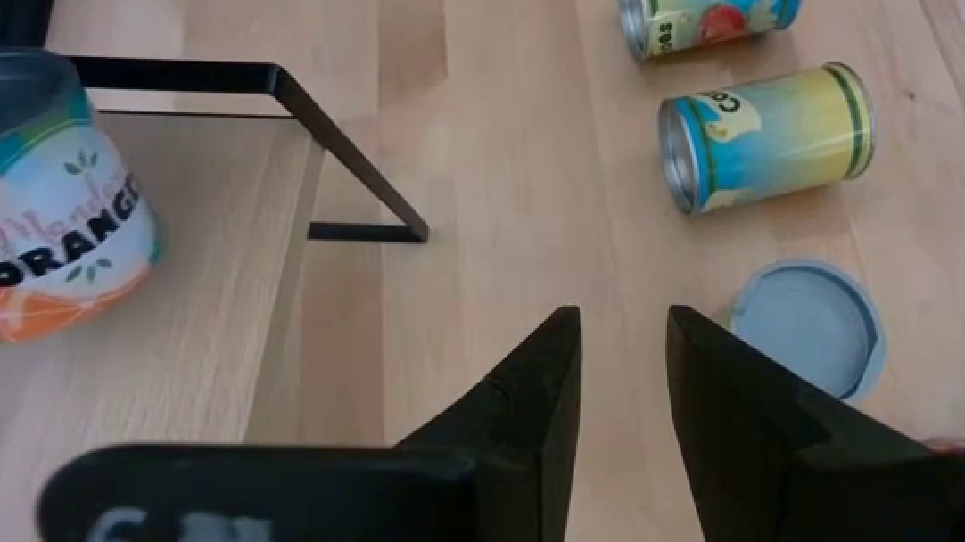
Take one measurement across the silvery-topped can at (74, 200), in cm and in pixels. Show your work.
True span ≈ 6.7 cm
Edges: (74, 72), (74, 323)
Apparent span = 323 - 72 = 251 px
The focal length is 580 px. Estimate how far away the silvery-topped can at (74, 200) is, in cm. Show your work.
Depth = focal length · true span / apparent span = 580 · 6.7 / 251 = 15.5 cm
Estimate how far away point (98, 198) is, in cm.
15.1
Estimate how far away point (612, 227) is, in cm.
35.2
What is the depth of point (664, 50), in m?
0.36
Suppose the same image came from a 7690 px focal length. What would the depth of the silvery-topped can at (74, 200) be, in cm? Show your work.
Depth = focal length · true span / apparent span = 7690 · 6.7 / 251 = 205.3 cm
